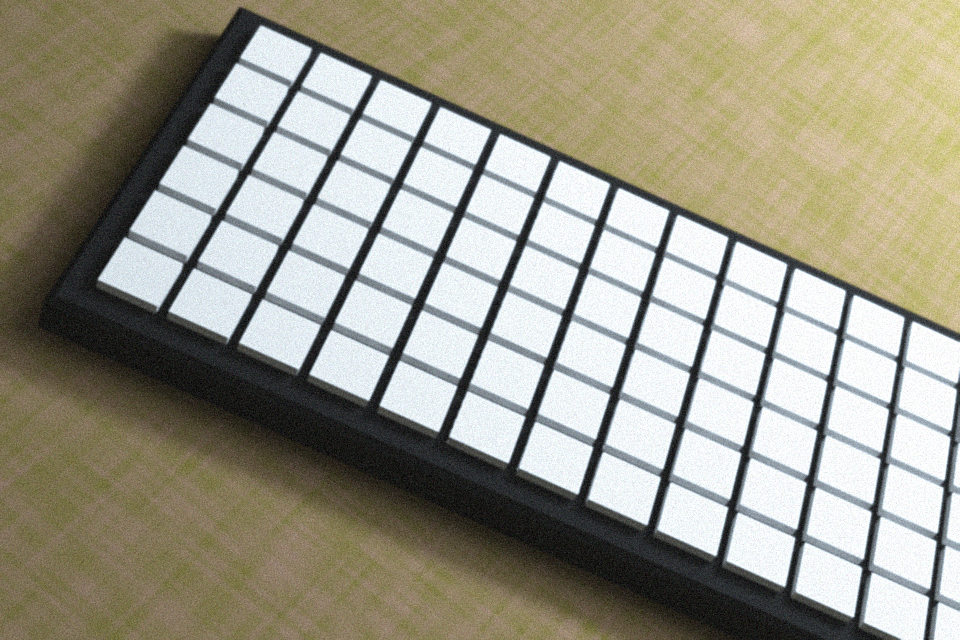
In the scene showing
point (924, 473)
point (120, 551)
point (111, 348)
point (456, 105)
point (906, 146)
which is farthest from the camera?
point (906, 146)

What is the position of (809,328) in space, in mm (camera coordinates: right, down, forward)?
(94, 2, 504)

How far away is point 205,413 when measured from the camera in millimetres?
442

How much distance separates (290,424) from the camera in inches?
17.26

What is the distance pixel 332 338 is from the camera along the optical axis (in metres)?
0.45

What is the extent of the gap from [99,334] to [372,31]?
16.1 centimetres

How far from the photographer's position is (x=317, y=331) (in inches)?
17.62

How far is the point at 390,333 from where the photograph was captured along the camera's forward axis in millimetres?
454

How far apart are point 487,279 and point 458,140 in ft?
0.16

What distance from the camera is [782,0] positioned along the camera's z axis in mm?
630

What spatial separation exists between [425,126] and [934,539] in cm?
18.3

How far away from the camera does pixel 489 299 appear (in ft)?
1.55

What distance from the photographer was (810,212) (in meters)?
0.56

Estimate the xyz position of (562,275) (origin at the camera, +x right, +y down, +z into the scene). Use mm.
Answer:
(23, -12, 487)

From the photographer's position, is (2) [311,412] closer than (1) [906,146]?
Yes

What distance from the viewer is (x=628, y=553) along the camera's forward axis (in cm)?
43.8

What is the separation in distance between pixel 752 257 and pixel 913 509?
0.09 metres

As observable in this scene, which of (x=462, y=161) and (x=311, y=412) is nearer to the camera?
(x=311, y=412)

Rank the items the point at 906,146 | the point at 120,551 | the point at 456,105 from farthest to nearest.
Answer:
the point at 906,146 > the point at 456,105 > the point at 120,551

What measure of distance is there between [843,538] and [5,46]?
0.877ft

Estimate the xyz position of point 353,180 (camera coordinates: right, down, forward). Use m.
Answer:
(-0.035, -0.038, 0.484)

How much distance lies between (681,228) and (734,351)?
0.146 feet

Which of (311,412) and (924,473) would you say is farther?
(924,473)
